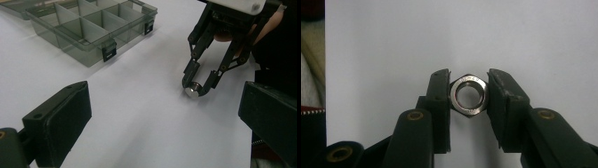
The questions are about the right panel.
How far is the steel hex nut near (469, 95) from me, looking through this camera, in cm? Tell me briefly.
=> The z-distance from the camera to the steel hex nut near (469, 95) is 10.6 centimeters.
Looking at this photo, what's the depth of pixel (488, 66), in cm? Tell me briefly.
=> The z-distance from the camera to pixel (488, 66) is 12.0 centimeters.
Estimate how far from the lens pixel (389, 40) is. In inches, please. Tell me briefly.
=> The distance from the camera to pixel (389, 40) is 5.2 inches.
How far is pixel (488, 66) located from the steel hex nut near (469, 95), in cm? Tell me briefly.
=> Straight-line distance, pixel (488, 66) to the steel hex nut near (469, 95): 2.6 centimeters.
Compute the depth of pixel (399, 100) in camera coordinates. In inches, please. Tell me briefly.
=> Pixel (399, 100) appears at a camera distance of 4.8 inches.
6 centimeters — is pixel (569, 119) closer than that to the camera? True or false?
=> False.
